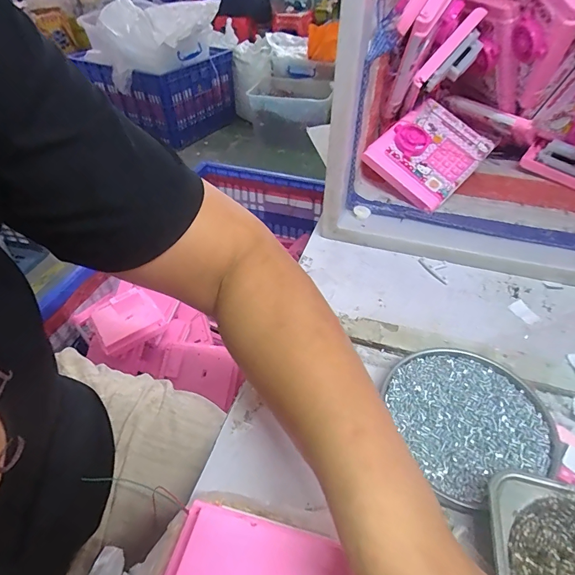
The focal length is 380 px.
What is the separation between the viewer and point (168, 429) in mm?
392

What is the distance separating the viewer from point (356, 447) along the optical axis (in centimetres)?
18.0

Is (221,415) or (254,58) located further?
(254,58)

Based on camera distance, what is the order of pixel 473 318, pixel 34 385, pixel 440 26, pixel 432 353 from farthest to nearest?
pixel 440 26
pixel 473 318
pixel 432 353
pixel 34 385

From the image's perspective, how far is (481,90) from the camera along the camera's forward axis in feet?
1.979

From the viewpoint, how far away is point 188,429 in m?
0.392

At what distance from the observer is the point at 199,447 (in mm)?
374

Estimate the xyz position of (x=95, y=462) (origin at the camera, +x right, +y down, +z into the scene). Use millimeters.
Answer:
(-187, 170, 369)

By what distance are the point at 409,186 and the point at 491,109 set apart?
0.205m

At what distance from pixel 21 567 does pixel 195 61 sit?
2493mm

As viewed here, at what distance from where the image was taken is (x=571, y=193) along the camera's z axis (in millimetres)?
574

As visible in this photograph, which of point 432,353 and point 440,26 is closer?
point 432,353

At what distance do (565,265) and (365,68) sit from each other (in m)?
0.325

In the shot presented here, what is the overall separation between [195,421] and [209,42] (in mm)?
2499

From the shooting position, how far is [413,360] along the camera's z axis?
0.354 m

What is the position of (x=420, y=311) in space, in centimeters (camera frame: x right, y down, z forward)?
(14.8, 2.7, 42.1)

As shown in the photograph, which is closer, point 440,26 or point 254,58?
point 440,26

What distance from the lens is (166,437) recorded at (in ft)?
1.263

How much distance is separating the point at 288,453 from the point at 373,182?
41.4 cm

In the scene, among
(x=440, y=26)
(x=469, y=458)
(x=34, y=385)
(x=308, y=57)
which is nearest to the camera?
(x=34, y=385)

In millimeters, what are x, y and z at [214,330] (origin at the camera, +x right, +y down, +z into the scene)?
(-177, 105, 926)

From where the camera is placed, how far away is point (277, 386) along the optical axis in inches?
8.85

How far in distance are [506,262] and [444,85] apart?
336 millimetres
